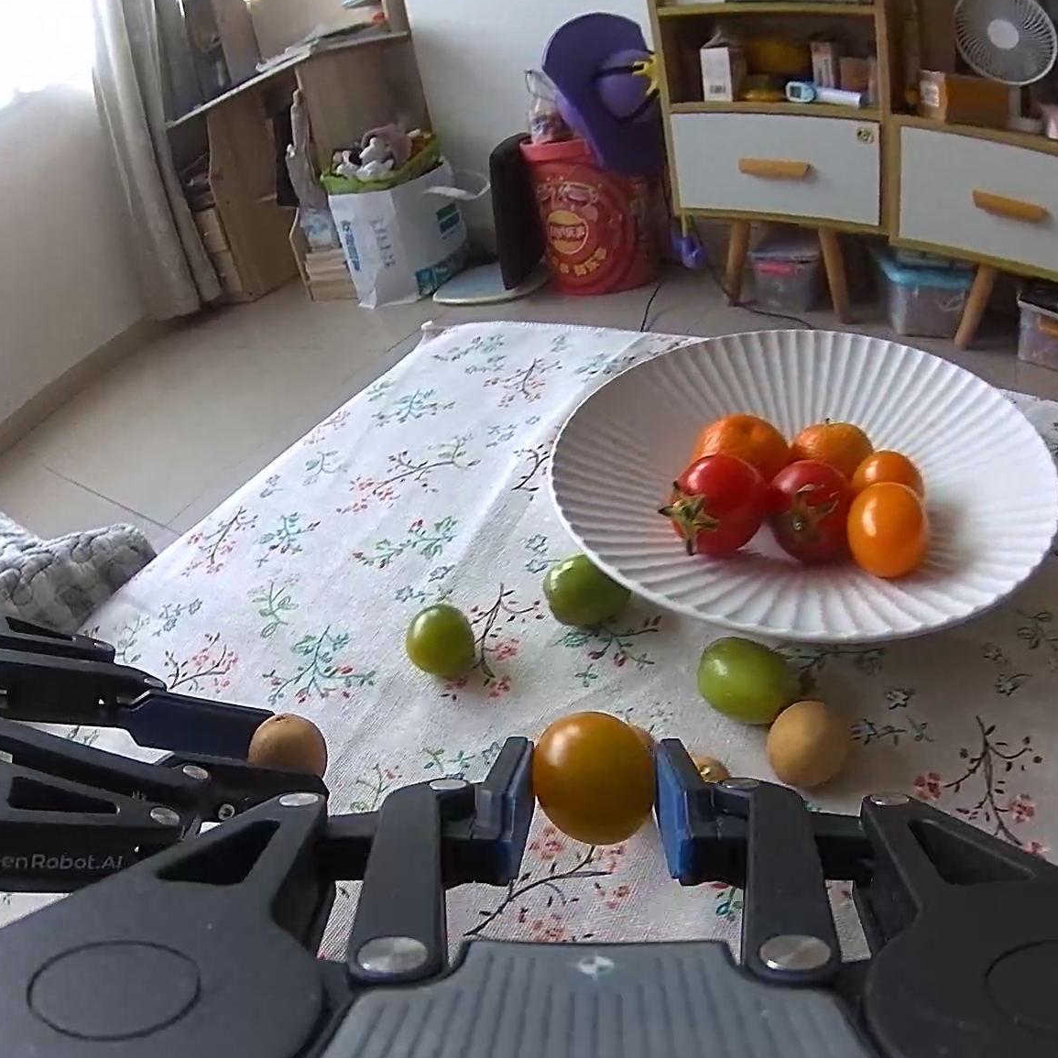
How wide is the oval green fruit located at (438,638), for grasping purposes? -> 27 mm
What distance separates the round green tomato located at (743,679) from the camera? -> 209 mm
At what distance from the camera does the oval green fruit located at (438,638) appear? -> 247 mm
